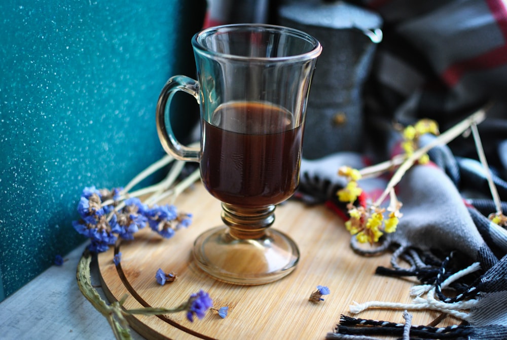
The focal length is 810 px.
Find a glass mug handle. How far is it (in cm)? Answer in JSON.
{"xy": [166, 120], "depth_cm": 46.7}
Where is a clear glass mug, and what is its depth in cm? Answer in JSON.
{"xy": [245, 142], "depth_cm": 43.3}
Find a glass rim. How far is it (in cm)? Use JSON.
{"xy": [253, 29], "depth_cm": 46.6}
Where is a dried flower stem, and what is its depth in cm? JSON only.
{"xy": [430, 146], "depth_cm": 54.6}
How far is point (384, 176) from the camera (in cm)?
56.8
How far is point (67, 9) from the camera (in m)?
0.442
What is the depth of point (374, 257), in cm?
49.1
